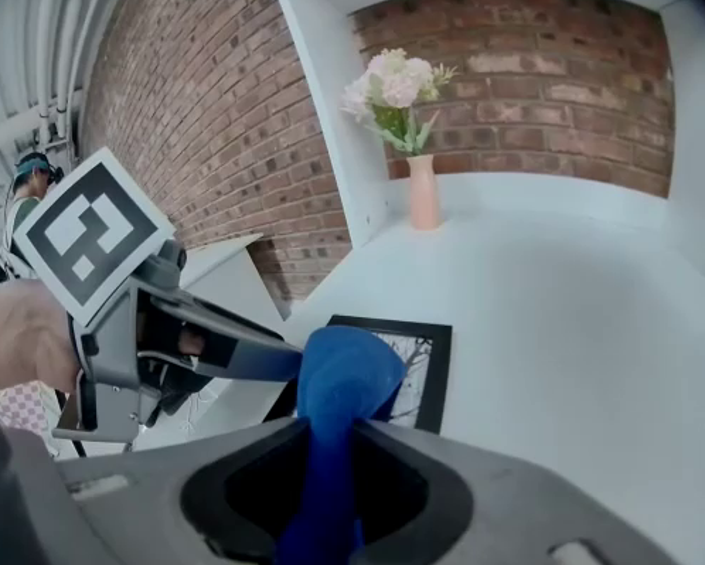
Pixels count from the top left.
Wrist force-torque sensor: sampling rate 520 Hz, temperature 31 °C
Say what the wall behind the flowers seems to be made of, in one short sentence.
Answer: The wall seems to be made of brick.
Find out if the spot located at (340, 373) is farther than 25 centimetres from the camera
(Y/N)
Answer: N
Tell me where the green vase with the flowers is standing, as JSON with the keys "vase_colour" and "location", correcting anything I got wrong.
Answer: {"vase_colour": "peach pink, not green", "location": "on the white surface, near the back"}
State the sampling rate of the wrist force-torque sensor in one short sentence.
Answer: The wrist force-torque sensor's sampling rate is 520 Hz.
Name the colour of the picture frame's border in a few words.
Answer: Black
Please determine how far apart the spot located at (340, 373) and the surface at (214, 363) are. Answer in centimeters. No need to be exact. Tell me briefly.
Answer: Roughly 7 centimetres.
